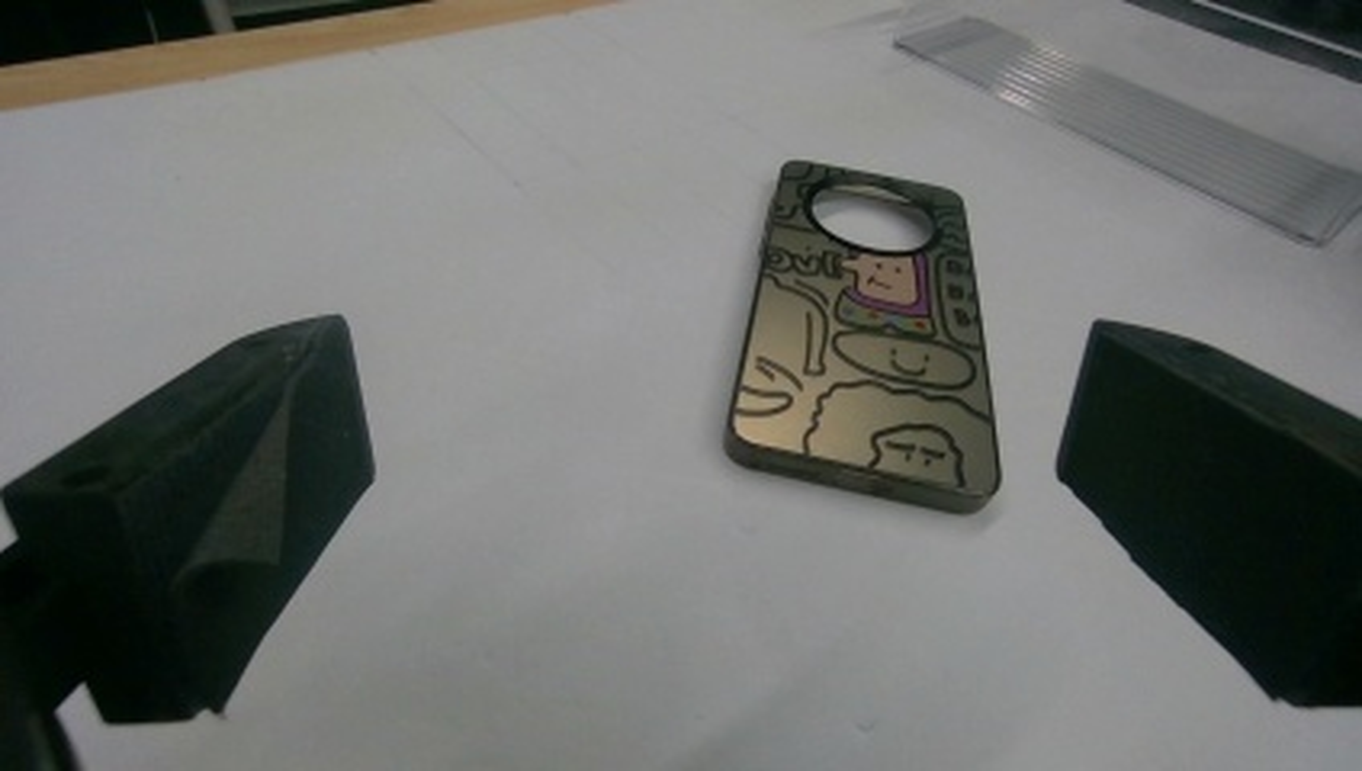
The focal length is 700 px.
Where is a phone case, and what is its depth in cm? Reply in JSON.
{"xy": [862, 396], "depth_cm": 21.2}
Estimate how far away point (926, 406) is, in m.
0.212
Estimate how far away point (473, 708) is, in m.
0.152
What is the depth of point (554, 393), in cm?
21.7
